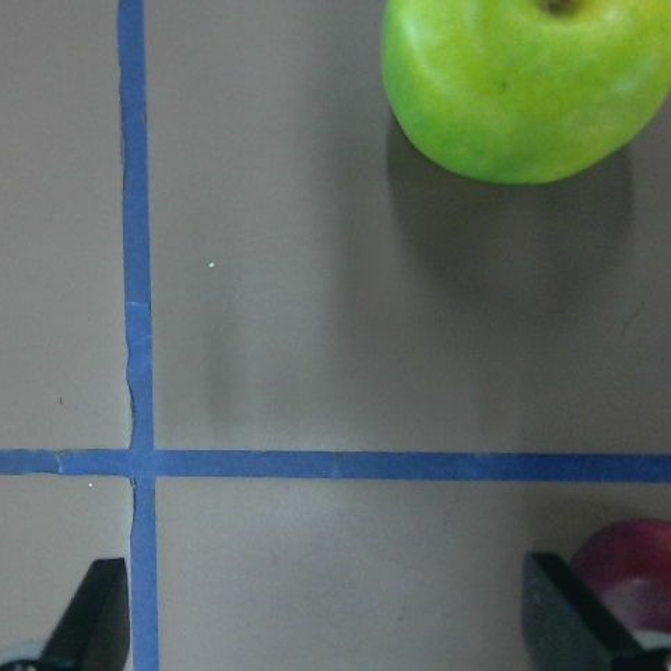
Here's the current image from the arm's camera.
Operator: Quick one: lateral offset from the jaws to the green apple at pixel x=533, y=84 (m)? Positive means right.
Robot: 0.051
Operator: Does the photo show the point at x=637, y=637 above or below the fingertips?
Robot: below
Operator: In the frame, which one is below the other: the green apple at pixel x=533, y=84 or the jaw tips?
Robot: the jaw tips
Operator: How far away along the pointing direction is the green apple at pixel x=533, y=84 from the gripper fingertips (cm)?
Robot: 1.0
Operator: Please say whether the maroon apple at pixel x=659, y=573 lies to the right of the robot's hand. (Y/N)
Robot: Y
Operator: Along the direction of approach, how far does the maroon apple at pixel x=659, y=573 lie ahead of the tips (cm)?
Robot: 1.6
